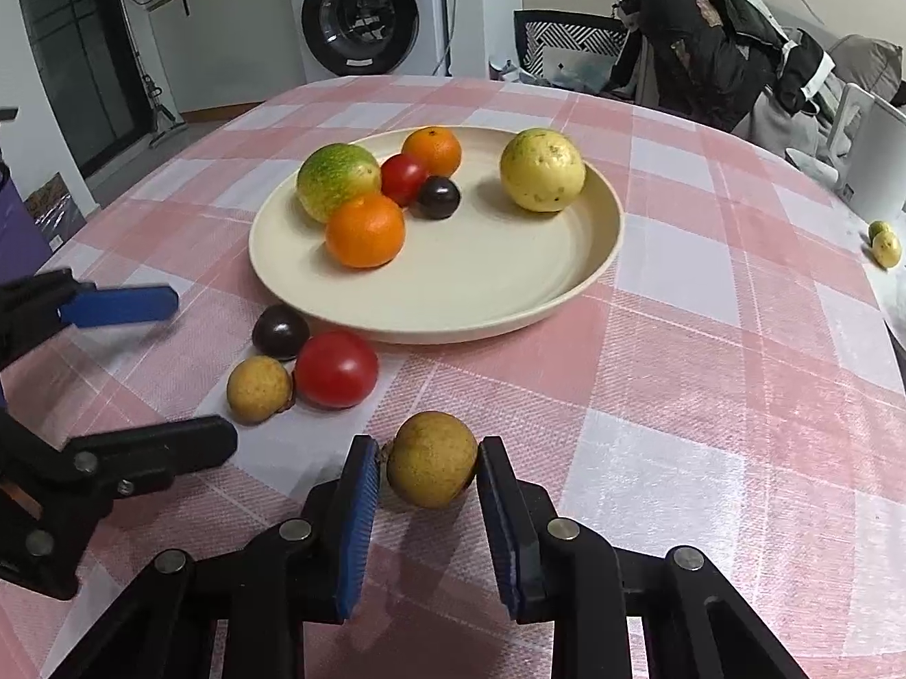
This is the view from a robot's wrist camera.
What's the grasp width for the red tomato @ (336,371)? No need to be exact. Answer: Approx. 3 centimeters.
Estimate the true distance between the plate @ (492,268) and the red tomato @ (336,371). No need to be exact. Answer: Approx. 10 centimeters.
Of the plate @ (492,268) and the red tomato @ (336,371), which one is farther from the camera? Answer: The plate.
